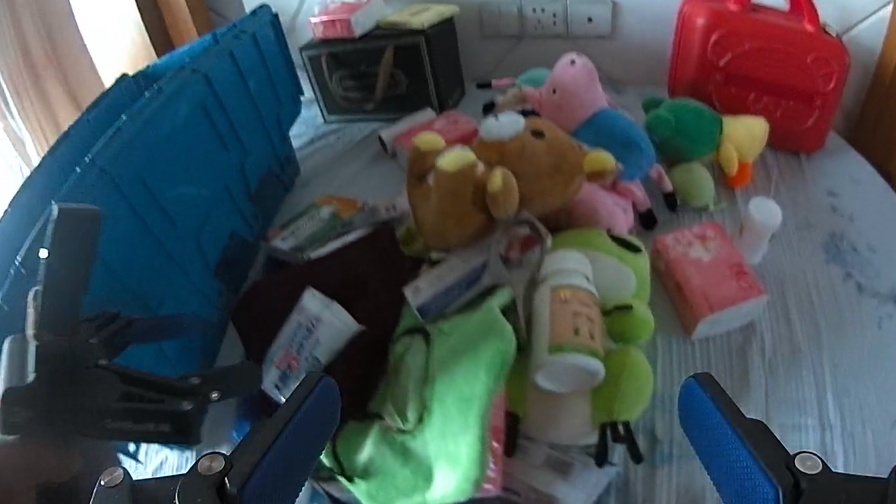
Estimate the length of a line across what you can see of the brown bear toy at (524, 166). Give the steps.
Physical size ≈ 17.6 cm
Endpoints: (408, 198), (588, 150)
Apparent size = √((588 − 408)² + (198 − 150)²) = 186 px
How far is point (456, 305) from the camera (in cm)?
32.0
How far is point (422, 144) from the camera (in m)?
0.352
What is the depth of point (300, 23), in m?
0.703
